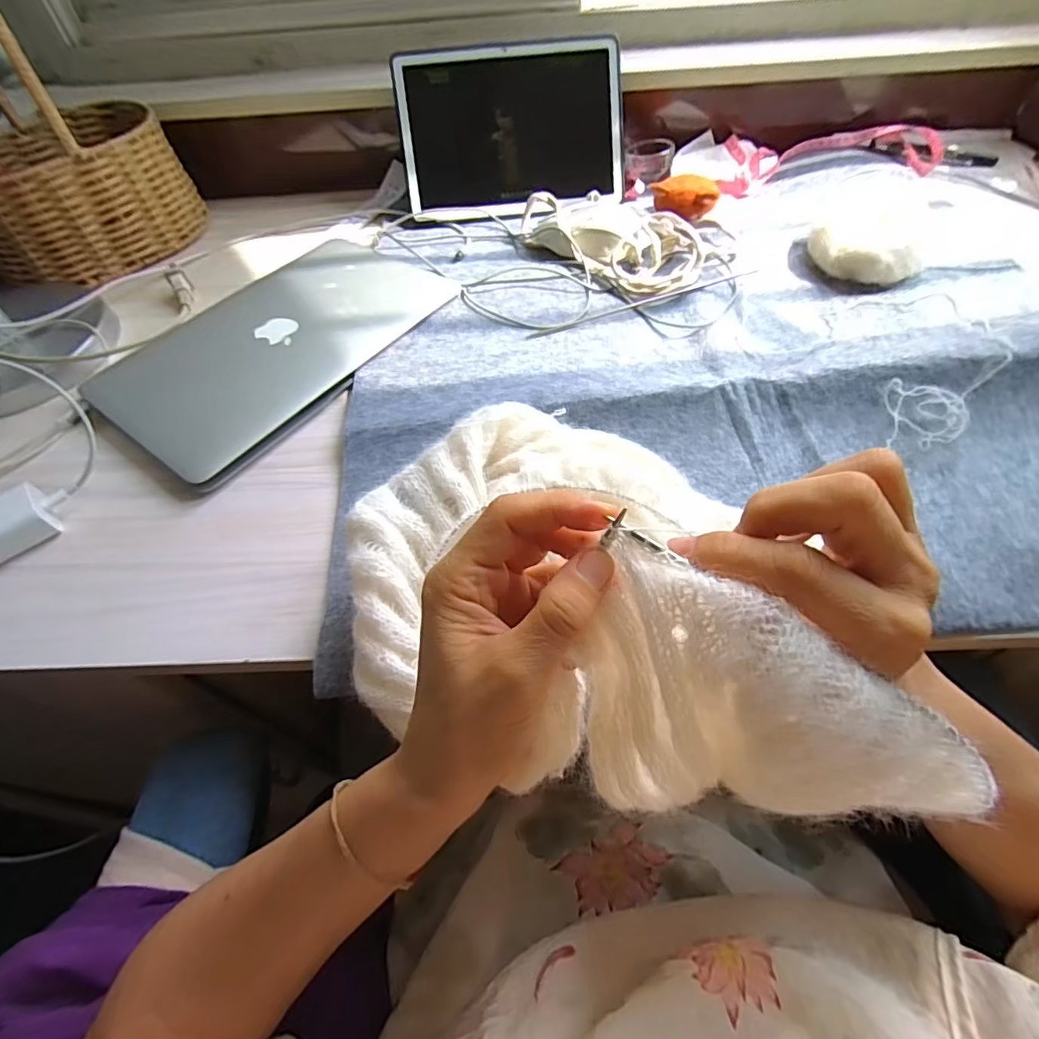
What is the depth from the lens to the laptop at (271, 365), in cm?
48.6
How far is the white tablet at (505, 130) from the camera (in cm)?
57.7
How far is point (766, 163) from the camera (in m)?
0.594
